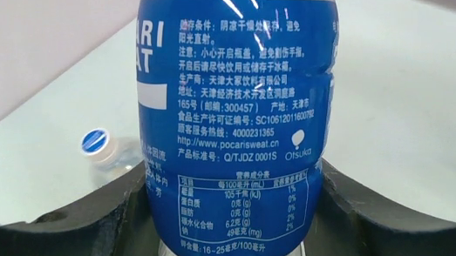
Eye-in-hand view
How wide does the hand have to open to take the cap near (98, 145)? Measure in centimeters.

~2.8 cm

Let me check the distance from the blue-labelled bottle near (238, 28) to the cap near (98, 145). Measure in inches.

~10.8 in

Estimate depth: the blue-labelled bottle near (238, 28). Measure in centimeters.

~8.0 cm

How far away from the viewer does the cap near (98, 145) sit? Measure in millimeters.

~315 mm

